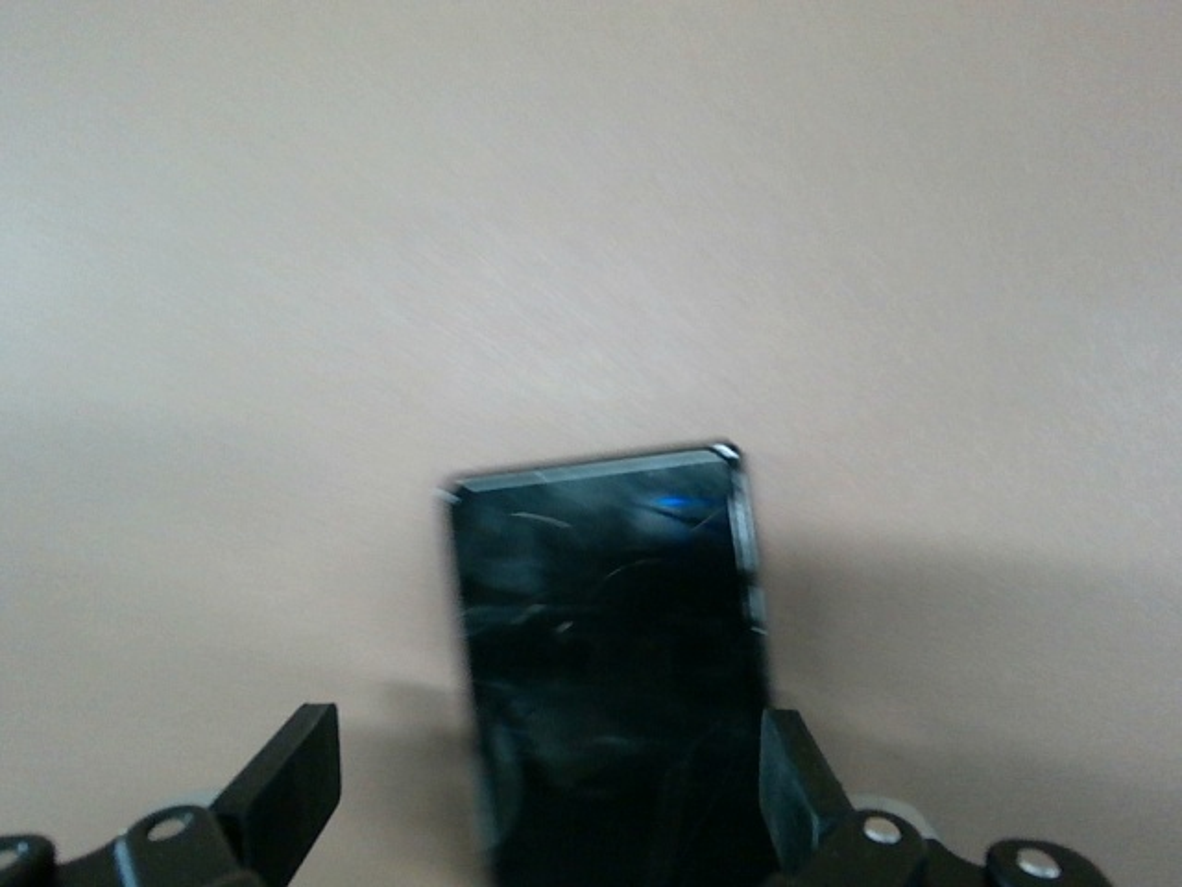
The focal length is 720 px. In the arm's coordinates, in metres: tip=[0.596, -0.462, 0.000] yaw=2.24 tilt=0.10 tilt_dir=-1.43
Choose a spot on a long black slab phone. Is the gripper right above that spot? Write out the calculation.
Long black slab phone: pixel (610, 666)
Going straight down, the gripper lands at: (554, 715)
Offset right in the picture ≈ 0.014 m
Offset up in the picture ≈ 0.011 m
Picture right, in the arm's axes = (cos(yaw), sin(yaw)) = (cos(2.24), sin(2.24)) = (-0.620, 0.784)
Picture up, in the arm's axes = (-sin(yaw), cos(yaw)) = (-0.784, -0.620)
Move = offset right · picture right + offset up · picture up = 0.014 · (-0.620, 0.784) + 0.011 · (-0.784, -0.620) = (-0.017, 0.004) m
Target = tip + move = (0.596, -0.462) + (-0.017, 0.004) = (0.579, -0.458) m
Length of the move = √((-0.017)² + 0.004²) = 0.017 m
Lined up (within 0.02 m)? 0.017 < 0.02, so yes
